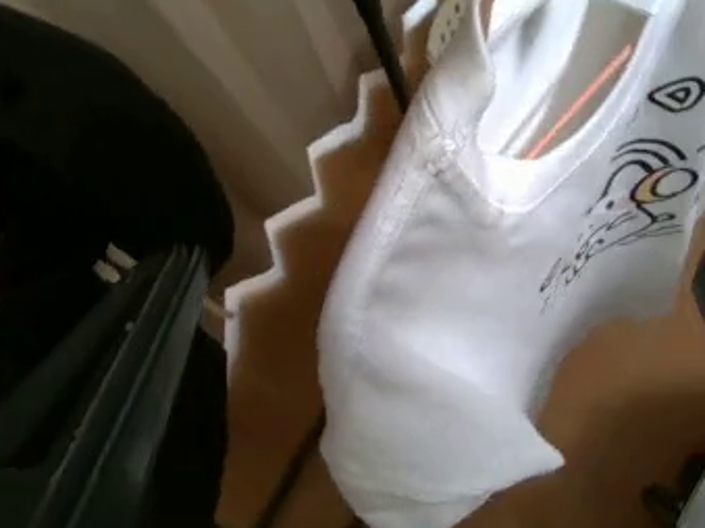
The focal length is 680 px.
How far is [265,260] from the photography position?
1548 millimetres

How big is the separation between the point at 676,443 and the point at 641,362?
15.9cm

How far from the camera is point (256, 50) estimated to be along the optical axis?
121.5 centimetres

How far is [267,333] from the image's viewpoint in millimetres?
1488

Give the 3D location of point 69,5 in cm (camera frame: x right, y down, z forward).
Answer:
(-35.4, -32.6, 87.7)

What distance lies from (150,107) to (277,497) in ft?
2.964

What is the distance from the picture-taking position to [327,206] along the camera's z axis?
1.551m

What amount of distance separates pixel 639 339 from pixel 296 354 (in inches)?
27.47

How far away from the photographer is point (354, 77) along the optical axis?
5.003ft

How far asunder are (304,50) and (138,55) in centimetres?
40.7

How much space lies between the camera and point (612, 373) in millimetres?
1226

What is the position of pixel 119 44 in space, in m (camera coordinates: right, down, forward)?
(-0.322, -0.306, 0.966)

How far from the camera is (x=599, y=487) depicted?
115.8 cm

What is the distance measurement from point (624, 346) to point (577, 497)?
0.982 feet

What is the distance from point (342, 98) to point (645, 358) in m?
0.847

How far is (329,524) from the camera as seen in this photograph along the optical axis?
128.4cm

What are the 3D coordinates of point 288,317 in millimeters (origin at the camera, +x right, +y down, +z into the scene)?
(-139, 117, 1483)

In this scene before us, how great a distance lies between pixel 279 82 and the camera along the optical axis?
4.297 ft
